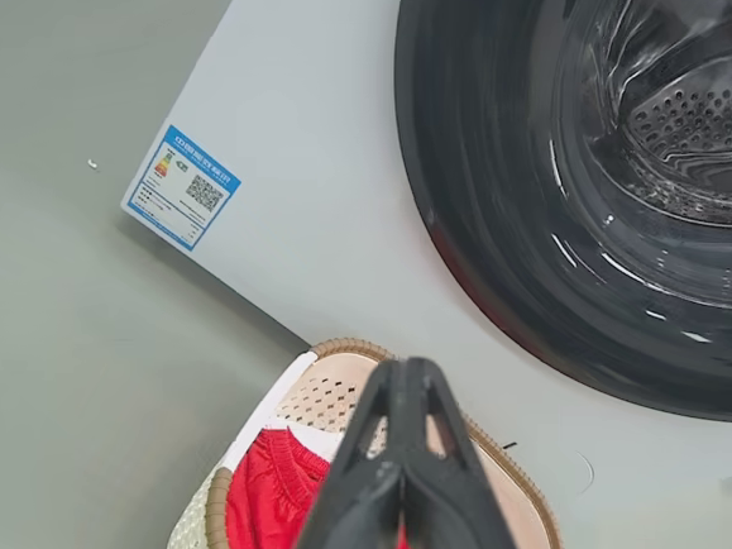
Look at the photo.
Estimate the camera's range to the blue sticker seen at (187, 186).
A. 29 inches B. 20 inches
B
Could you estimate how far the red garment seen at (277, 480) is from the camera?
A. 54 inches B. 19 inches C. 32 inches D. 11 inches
B
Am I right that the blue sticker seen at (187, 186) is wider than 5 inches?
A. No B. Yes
A
